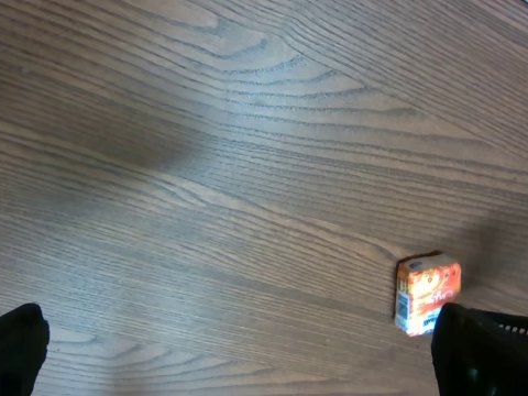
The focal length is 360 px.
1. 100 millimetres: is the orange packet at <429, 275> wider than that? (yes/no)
No
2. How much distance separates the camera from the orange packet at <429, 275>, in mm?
Close to 333 millimetres.
